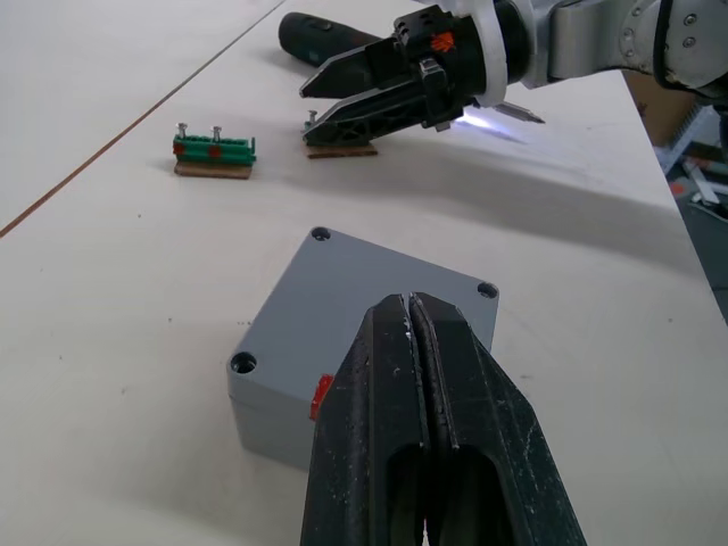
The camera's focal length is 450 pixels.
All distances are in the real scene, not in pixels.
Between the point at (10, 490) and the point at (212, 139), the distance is 20 cm.
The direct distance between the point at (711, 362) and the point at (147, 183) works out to 33 cm.
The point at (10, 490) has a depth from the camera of 15 cm.
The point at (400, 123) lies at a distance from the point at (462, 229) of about 8 cm.
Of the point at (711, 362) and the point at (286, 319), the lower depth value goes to the point at (286, 319).
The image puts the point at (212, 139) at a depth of 27 cm.
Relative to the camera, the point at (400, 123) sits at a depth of 28 cm.
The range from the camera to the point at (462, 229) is 27 cm.
